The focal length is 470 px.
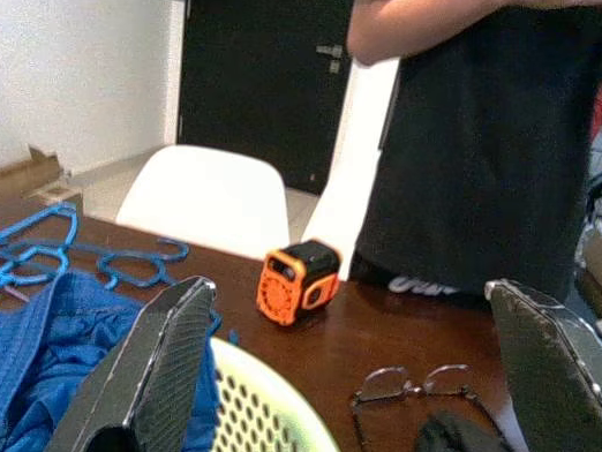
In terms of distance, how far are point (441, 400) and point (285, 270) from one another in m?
0.214

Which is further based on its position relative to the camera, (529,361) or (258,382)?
(258,382)

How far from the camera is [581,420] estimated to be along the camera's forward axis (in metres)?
0.070

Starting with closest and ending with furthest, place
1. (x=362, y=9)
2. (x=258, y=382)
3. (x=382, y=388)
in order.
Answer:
1. (x=258, y=382)
2. (x=382, y=388)
3. (x=362, y=9)

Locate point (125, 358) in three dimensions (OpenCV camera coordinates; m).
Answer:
(-0.029, 0.021, 0.078)

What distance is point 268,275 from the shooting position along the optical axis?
0.553 m

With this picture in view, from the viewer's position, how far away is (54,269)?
1.936 ft

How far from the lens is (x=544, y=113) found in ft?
1.855

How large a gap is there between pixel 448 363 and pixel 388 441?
149 mm

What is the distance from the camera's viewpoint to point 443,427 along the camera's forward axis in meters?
0.420

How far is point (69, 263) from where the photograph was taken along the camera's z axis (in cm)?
60.7

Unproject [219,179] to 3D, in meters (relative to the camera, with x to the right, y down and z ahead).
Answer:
(-0.145, -0.084, 0.859)

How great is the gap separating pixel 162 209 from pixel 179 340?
0.790 meters

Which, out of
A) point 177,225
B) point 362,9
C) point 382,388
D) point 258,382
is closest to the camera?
point 258,382

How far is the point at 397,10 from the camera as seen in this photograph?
0.569 metres

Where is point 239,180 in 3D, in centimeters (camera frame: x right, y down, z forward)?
(-11.1, -8.2, 86.2)

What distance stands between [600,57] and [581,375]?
0.621 meters

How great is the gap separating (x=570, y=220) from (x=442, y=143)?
209 millimetres

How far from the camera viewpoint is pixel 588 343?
7.7 centimetres

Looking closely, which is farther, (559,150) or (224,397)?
(559,150)

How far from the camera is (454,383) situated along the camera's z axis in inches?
19.83

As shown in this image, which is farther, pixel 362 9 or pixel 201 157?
pixel 201 157

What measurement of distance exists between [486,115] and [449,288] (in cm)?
24.0
